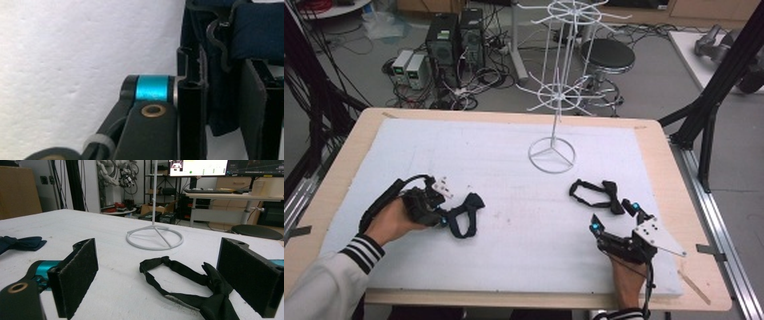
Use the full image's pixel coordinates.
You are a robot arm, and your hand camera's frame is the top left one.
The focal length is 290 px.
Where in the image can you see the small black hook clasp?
(216, 29)

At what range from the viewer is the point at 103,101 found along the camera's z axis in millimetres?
120

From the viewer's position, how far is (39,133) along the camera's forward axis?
0.127m

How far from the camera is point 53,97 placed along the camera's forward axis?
0.125m

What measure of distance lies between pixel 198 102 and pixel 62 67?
0.068 meters

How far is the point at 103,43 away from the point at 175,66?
0.102 ft

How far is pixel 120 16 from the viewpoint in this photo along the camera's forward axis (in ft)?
0.386

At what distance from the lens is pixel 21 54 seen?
128 mm

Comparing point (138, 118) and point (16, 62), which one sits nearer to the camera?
point (138, 118)

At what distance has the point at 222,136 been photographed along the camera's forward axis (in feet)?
0.337

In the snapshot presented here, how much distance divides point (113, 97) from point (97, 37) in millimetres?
25

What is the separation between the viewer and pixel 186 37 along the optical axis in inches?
4.05

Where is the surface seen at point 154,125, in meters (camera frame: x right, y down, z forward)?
(0.003, 0.010, 0.067)

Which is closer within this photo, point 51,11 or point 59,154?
point 59,154

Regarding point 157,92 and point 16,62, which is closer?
point 157,92

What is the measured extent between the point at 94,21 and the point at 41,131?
0.050 m

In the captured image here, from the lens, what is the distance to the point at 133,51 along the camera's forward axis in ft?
0.383

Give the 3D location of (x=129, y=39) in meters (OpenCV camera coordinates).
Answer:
(-0.005, -0.016, 0.117)
